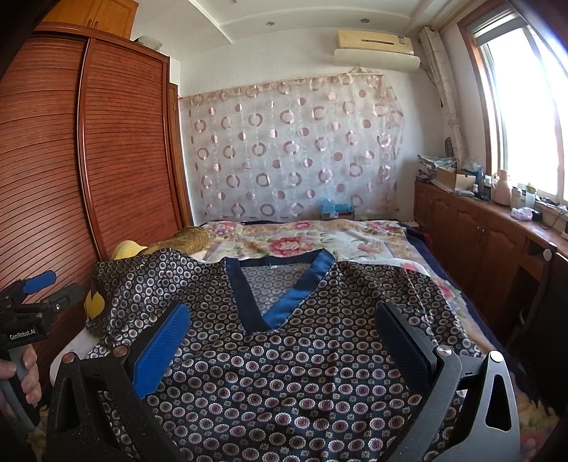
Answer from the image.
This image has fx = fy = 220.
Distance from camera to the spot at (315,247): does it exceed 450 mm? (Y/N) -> Y
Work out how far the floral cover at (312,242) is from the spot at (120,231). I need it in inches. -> 39.1 in
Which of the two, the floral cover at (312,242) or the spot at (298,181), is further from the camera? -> the spot at (298,181)
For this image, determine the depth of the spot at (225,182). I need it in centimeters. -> 219.0 cm
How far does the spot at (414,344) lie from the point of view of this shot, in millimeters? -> 72 mm
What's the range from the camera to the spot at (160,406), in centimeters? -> 17.7 cm
